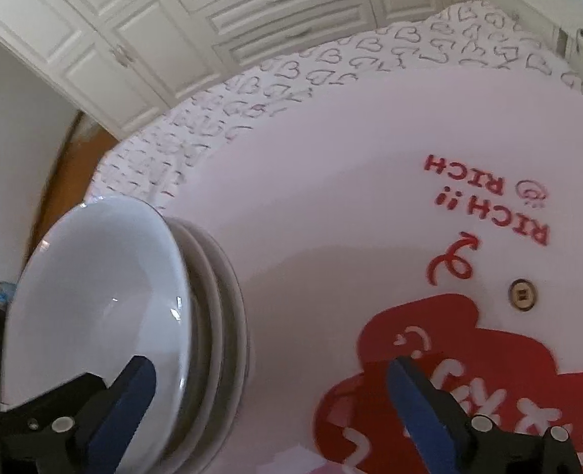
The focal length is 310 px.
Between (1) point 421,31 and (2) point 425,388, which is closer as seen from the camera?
(2) point 425,388

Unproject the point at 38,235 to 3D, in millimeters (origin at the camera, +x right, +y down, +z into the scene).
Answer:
(-1916, -71, 1813)

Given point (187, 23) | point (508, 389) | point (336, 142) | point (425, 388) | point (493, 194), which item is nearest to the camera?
point (425, 388)

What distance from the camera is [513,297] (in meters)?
0.128

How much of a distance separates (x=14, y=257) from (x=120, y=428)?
2.437 m

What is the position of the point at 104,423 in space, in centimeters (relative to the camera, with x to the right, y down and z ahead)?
(-5.0, 4.9, 6.2)

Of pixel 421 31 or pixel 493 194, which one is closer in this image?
pixel 493 194

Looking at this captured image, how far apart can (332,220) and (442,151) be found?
0.085 meters

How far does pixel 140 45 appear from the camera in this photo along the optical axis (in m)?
1.210

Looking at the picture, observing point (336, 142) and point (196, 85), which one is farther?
point (196, 85)

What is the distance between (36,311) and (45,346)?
20 mm

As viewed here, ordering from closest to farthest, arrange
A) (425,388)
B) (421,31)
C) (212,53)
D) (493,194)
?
(425,388) < (493,194) < (421,31) < (212,53)

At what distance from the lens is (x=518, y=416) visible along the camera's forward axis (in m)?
0.101

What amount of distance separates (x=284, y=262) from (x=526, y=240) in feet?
0.469

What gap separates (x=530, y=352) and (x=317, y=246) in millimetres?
134

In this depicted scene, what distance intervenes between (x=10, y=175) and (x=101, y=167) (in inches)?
53.74

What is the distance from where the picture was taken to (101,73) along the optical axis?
4.151 ft

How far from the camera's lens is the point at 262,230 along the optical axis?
199 millimetres

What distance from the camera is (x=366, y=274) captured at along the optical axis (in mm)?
163

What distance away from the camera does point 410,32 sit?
0.886 meters

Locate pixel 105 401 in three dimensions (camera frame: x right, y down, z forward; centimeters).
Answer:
(-5.5, 4.7, 7.1)

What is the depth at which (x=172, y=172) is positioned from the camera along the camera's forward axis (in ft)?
3.122

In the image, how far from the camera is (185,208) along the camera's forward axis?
236 mm
